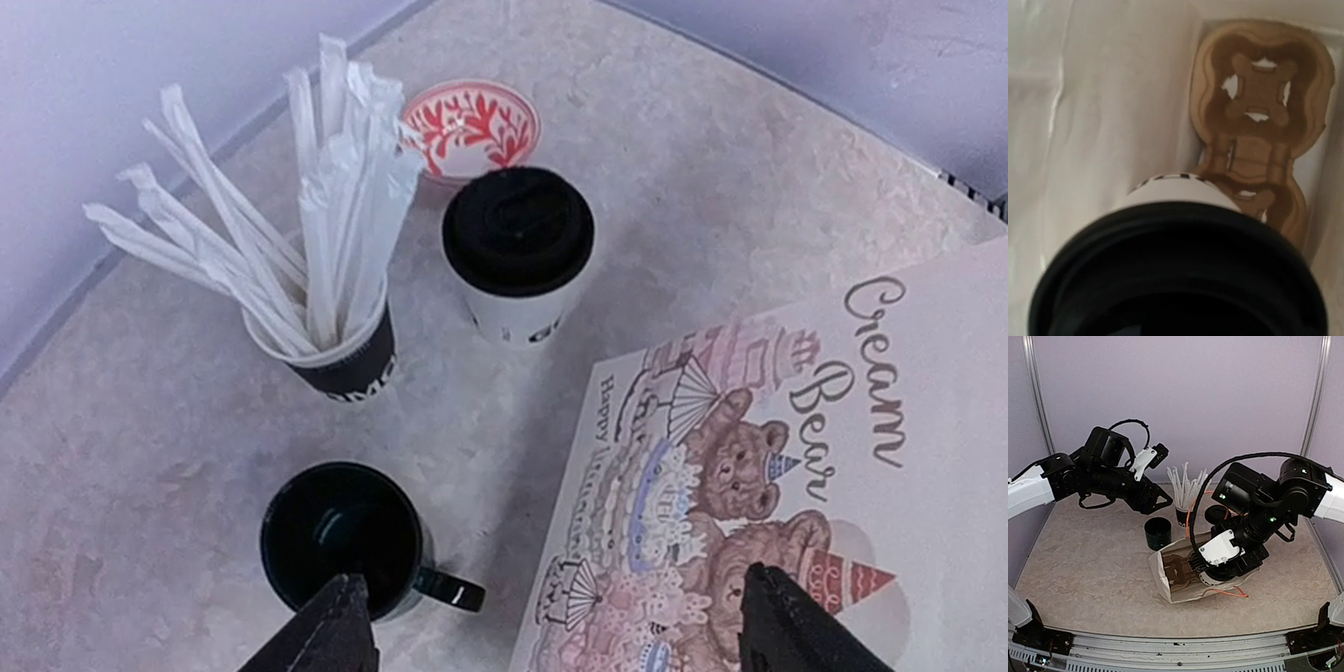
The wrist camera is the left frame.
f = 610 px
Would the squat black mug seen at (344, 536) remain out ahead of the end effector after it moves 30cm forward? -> no
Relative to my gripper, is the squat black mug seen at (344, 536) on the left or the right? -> left
